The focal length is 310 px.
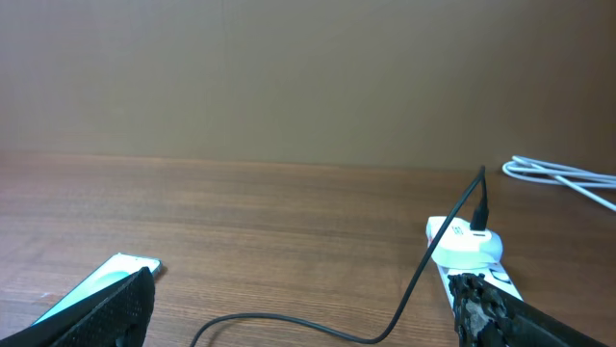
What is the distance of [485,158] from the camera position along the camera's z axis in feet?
1.964

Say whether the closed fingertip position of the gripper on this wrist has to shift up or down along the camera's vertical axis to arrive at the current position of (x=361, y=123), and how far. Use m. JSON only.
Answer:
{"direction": "up", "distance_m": 0.128}

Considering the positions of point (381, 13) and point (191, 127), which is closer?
point (381, 13)

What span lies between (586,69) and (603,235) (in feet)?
0.919

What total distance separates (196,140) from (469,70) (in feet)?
1.756

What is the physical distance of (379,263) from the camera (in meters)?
0.374

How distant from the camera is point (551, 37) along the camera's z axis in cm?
50.2

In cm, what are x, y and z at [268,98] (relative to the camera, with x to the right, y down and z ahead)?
(-7.1, -14.1, 60.0)

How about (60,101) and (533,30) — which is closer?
(533,30)

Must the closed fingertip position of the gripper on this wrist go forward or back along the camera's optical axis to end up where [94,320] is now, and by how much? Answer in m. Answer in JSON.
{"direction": "back", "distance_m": 0.026}

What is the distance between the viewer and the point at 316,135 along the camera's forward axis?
2.028ft

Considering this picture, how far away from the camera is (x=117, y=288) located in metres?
0.078

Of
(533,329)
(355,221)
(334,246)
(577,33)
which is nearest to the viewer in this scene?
(533,329)

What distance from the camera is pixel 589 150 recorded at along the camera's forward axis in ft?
1.869

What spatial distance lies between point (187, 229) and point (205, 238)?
38 mm

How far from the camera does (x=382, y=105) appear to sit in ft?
1.899

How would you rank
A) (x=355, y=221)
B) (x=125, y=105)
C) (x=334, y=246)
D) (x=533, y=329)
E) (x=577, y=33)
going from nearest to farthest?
(x=533, y=329), (x=334, y=246), (x=355, y=221), (x=577, y=33), (x=125, y=105)

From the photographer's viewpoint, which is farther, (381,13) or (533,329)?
(381,13)

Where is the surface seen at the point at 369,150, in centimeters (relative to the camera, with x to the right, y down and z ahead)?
(12.7, -4.3, 61.9)

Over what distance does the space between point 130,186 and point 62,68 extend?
0.300m

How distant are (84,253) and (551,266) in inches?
22.64

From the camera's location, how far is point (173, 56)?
586 mm

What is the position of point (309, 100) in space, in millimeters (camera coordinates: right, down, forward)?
(8, -136, 591)

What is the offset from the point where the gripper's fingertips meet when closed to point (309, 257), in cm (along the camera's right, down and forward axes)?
(0.6, 6.9, 28.8)

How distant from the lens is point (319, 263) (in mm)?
374

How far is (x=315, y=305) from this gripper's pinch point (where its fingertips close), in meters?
0.246

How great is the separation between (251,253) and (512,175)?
0.507m
